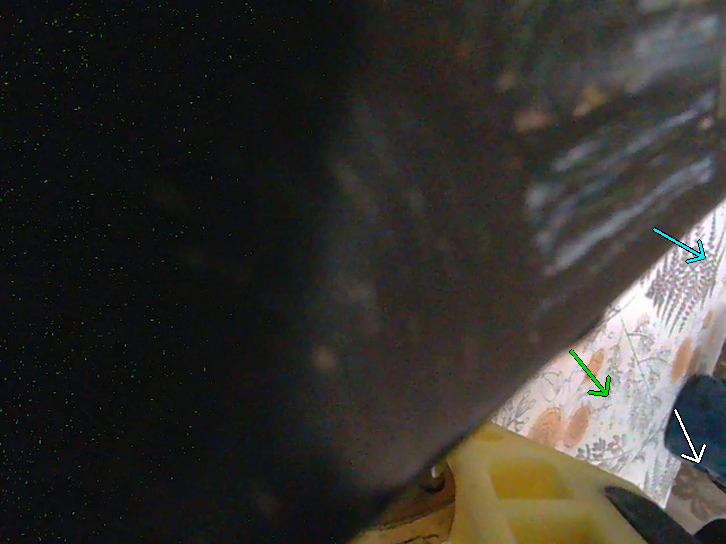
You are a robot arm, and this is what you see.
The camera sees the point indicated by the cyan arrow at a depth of 0.336 m.
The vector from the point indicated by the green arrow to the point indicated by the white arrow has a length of 0.190 m.
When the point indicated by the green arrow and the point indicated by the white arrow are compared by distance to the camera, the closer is the point indicated by the green arrow.
